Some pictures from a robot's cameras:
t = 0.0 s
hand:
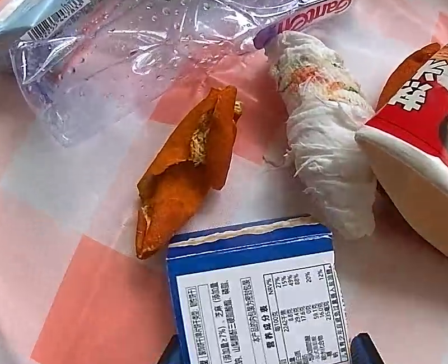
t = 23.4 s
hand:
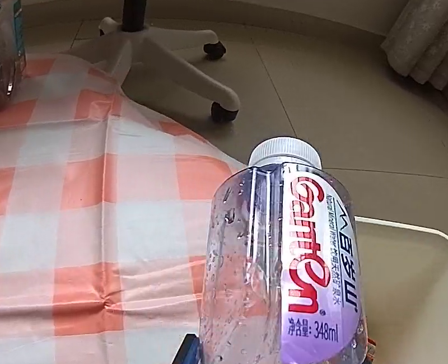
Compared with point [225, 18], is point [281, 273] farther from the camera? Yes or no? No.
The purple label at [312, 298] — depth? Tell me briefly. Its depth is about 9.1 centimetres.
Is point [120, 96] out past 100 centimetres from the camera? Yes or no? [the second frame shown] No.
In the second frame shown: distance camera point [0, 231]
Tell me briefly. Estimated at 25.6 centimetres.
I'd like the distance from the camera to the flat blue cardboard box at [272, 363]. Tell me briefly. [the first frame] That's 9.8 centimetres.
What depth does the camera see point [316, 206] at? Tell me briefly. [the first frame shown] It's roughly 12.4 centimetres from the lens.
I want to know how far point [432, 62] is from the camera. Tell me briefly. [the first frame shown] Point [432, 62] sits about 10.7 centimetres away.
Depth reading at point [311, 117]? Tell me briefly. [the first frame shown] It's 12.0 centimetres away.
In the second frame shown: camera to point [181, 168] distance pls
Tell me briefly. The camera is 33.3 centimetres from point [181, 168].
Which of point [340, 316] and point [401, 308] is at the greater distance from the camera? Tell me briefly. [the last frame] Point [401, 308] is the farther one.
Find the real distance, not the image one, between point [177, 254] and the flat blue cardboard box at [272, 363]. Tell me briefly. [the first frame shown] Roughly 4.8 centimetres in a straight line.
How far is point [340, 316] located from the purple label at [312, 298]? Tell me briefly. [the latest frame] It's about 1.0 centimetres.
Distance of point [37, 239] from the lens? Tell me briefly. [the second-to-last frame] Depth: 13.2 centimetres.
